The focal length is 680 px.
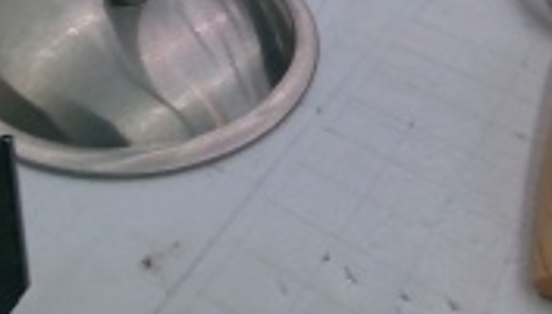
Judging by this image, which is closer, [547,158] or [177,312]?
[177,312]

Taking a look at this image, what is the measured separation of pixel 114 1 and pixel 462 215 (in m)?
0.148

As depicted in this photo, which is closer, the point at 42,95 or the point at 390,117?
the point at 42,95

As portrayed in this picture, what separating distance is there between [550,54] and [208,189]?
16.7 centimetres

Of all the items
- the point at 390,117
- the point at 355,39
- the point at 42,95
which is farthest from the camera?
the point at 355,39

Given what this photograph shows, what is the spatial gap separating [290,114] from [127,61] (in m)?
0.063

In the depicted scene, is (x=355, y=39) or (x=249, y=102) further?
(x=355, y=39)

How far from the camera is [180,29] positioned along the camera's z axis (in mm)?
261

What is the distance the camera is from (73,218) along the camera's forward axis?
0.686 feet

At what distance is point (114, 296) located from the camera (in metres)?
0.193

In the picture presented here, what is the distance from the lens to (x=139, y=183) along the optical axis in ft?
0.725

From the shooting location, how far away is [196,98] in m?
0.243

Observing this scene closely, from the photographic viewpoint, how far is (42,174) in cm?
21.9

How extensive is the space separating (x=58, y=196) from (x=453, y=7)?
196 mm

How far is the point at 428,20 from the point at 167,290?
176 mm

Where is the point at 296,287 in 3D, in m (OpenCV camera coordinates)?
(0.006, 0.038, 0.203)

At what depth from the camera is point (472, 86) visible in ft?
0.903

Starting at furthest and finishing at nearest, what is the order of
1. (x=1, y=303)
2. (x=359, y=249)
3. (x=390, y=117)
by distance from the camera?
(x=390, y=117), (x=359, y=249), (x=1, y=303)

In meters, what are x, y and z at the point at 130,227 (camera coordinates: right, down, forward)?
(-0.045, 0.022, 0.209)

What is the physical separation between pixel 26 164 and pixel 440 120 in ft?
0.491

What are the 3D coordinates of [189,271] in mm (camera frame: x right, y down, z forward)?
(-26, 34, 202)

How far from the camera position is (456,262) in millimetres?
215

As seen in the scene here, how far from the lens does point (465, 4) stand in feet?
1.032
